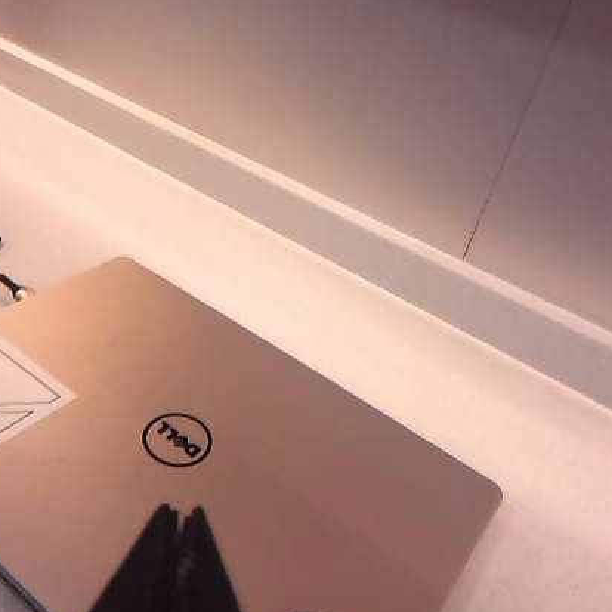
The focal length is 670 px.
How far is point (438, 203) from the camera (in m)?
0.552
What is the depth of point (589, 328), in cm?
51.0
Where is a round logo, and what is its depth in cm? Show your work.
Pixel: (176, 439)
Opposite edges: (142, 439), (212, 439)
Apparent size = 212 − 142 = 70 px
Real size ≈ 4.0 cm
Distance from the camera = focal length × real size ÷ apparent size = 670 × 4.0 ÷ 70 = 38.3 cm
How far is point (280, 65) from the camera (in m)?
0.593
